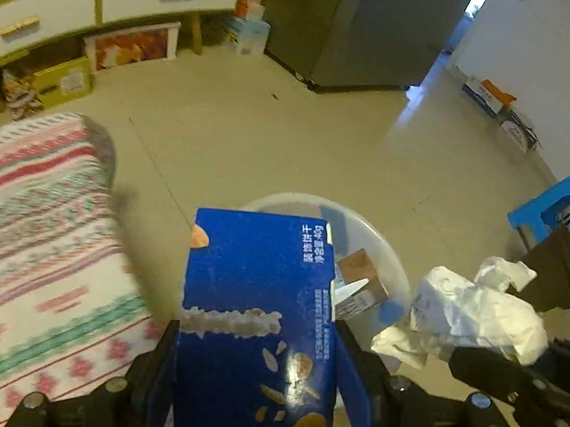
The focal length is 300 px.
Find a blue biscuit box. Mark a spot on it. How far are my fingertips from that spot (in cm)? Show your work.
Where the fingertips would meet: pixel (255, 330), depth ≈ 13.1 cm
Blue biscuit box: pixel (254, 352), depth ≈ 9.7 cm
Ahead = object depth - fingertip depth = 9.7 - 13.1 = -3.4 cm
Right of the fingertips ≈ 0.0 cm
Down from the fingertips ≈ -0.1 cm
Total distance = sqrt(ahead^2 + right^2 + down^2) = sqrt((-3.4)^2 + 0.0^2 + (-0.1)^2) = 3.4 cm
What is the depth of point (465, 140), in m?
1.183
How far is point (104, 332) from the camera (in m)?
0.164
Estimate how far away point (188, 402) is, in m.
0.091
